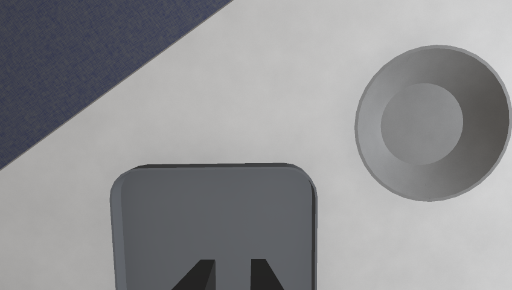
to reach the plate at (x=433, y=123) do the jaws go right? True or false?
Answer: True
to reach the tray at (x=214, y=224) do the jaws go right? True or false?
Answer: False
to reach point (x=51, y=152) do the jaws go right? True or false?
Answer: False
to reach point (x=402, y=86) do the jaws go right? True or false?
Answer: True
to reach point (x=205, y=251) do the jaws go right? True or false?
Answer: False
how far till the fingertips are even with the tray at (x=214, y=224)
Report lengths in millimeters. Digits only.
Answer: 167
